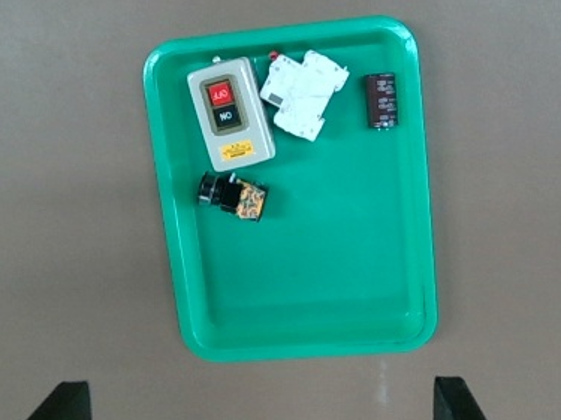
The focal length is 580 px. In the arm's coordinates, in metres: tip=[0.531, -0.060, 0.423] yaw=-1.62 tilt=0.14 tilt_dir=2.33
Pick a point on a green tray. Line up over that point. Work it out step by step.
Green tray: at (329, 277)
Spot straight below the gripper: (335, 151)
Offset right in the picture ~ -0.006 m
Offset up in the picture ~ -0.132 m
Picture right, in the arm's axes = (cos(yaw), sin(yaw)) = (cos(-1.62), sin(-1.62)) = (-0.049, -0.999)
Picture up, in the arm's axes = (-sin(yaw), cos(yaw)) = (0.999, -0.049)
Move = offset right * picture right + offset up * picture up = -0.006 * (-0.049, -0.999) + (-0.132) * (0.999, -0.049) = (-0.132, 0.012) m
New position = tip + move = (0.531, -0.060) + (-0.132, 0.012) = (0.399, -0.048) m
Distance to move = sqrt((-0.132)**2 + 0.012**2) = 0.133 m
Lined up before moving (within 0.02 m)? 0.133 >= 0.02, so no
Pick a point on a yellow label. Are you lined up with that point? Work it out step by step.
Yellow label: at (243, 148)
Spot straight below the gripper: (335, 151)
Offset right in the picture ~ -0.084 m
Offset up in the picture ~ 0.011 m
Picture right, in the arm's axes = (cos(yaw), sin(yaw)) = (cos(-1.62), sin(-1.62)) = (-0.049, -0.999)
Picture up, in the arm's axes = (-sin(yaw), cos(yaw)) = (0.999, -0.049)
Move = offset right * picture right + offset up * picture up = -0.084 * (-0.049, -0.999) + 0.011 * (0.999, -0.049) = (0.015, 0.083) m
New position = tip + move = (0.531, -0.060) + (0.015, 0.083) = (0.546, 0.023) m
Distance to move = sqrt(0.015**2 + 0.083**2) = 0.084 m
Lined up (within 0.02 m)? 0.084 >= 0.02, so no
